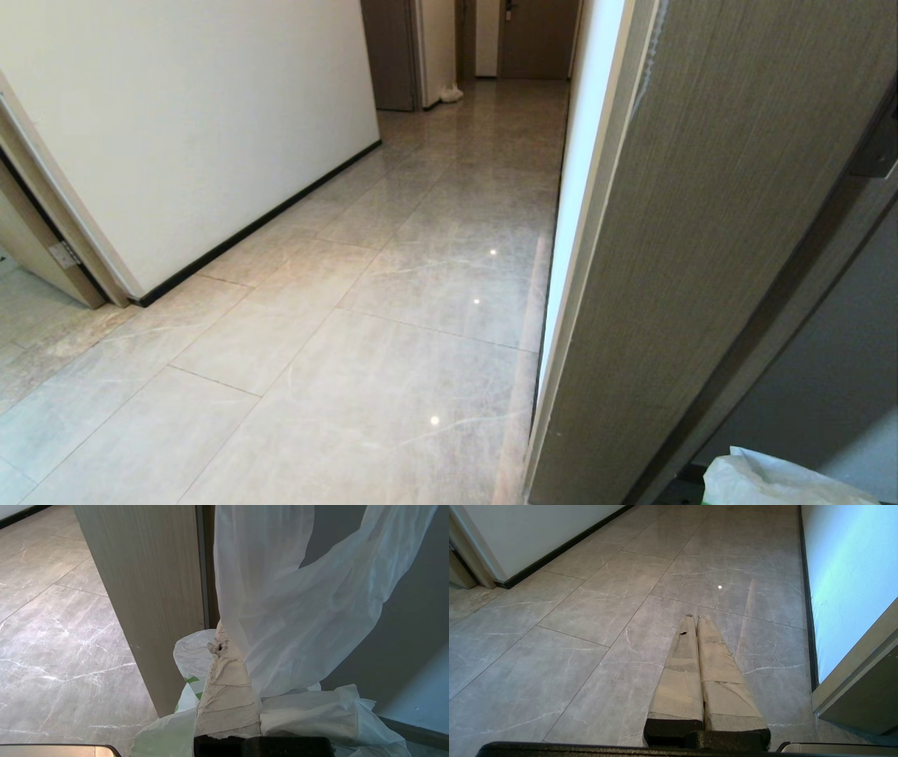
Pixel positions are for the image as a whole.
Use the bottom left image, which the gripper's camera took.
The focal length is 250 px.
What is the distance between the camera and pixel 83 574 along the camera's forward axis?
133.2 centimetres

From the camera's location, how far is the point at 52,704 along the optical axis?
821 mm

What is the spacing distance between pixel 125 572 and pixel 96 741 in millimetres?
600

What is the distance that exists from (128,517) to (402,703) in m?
0.766

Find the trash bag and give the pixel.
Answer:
(295,607)

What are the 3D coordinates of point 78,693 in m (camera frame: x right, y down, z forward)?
(-0.486, 0.210, 0.846)

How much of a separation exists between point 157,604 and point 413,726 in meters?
0.786

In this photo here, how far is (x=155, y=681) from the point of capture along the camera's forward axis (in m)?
0.618

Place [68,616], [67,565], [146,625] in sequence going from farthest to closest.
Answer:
[67,565]
[68,616]
[146,625]

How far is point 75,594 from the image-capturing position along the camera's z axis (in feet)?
3.999

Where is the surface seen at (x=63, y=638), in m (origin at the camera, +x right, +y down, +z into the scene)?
(-0.650, 0.031, 1.019)

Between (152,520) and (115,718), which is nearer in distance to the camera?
(152,520)

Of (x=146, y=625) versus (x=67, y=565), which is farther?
(x=67, y=565)

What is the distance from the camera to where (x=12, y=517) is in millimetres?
1748

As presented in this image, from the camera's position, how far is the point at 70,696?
2.760 ft

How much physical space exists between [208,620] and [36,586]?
1.253 meters

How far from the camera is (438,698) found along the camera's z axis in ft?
2.065

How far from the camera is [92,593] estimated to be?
122.5cm
